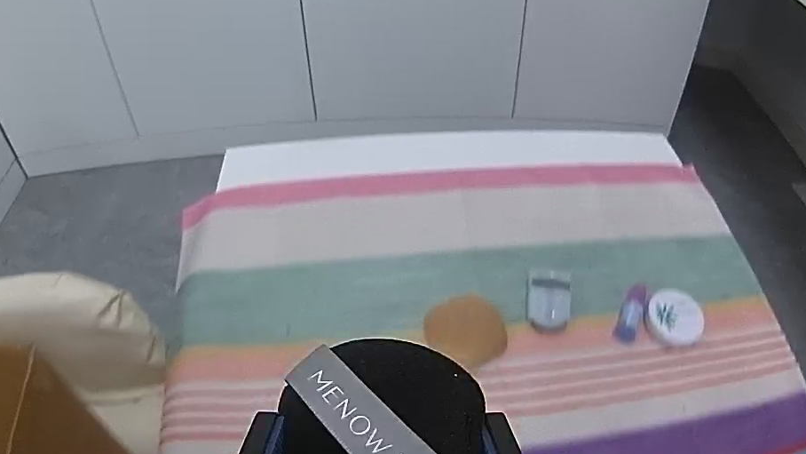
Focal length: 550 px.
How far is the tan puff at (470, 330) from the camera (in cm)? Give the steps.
Physical size ≈ 6.9 cm
Edge pixels: (431, 307), (504, 351)
Size in pixels = √((504 − 431)² + (351 − 307)²) = 85 px
Depth = focal length × physical size / size in pixels = 550 × 6.9 / 85 = 44.6 cm
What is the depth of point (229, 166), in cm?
58.9
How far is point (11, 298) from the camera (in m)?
0.397
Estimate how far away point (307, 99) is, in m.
1.208
